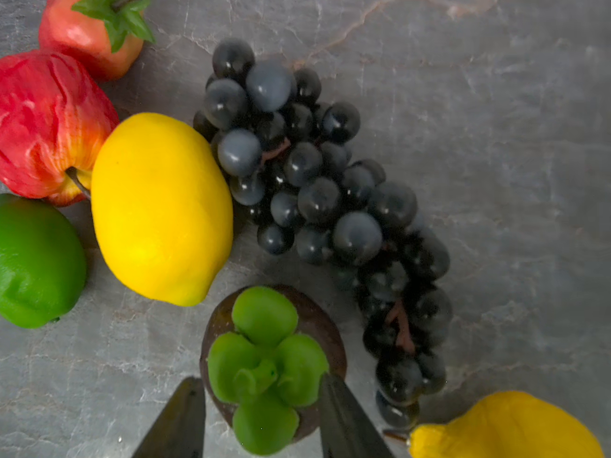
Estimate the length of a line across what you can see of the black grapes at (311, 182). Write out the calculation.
Physical span: about 16.5 cm
Edge pixels: (218, 45), (445, 379)
Apparent span = sqrt((445 - 218)^2 + (379 - 45)^2) = 404 px
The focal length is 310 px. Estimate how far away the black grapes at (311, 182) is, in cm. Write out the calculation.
Distance = focal length * physical span / apparent span = 310 * 16.5 / 404 = 12.7 cm
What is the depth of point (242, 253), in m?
0.177
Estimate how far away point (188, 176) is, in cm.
13.3
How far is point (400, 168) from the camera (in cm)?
17.3
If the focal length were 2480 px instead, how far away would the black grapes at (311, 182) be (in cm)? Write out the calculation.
Distance = focal length * physical span / apparent span = 2480 * 16.5 / 404 = 101.3 cm
